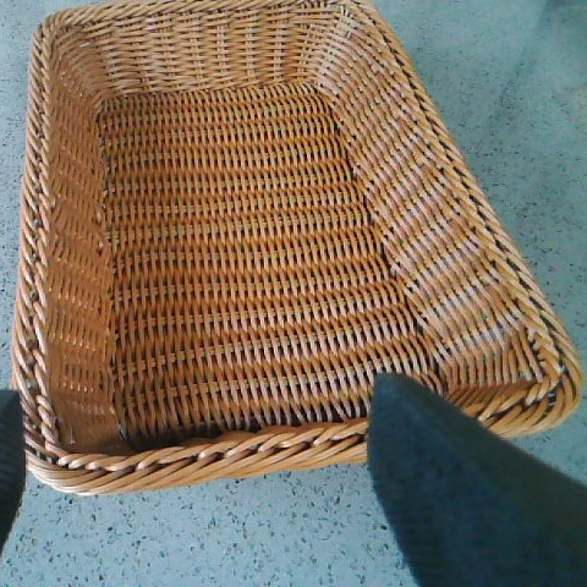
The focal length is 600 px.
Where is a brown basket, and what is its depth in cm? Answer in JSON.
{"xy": [262, 229], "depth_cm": 37.0}
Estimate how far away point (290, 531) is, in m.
0.277
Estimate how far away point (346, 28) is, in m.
0.434
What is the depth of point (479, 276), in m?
0.303
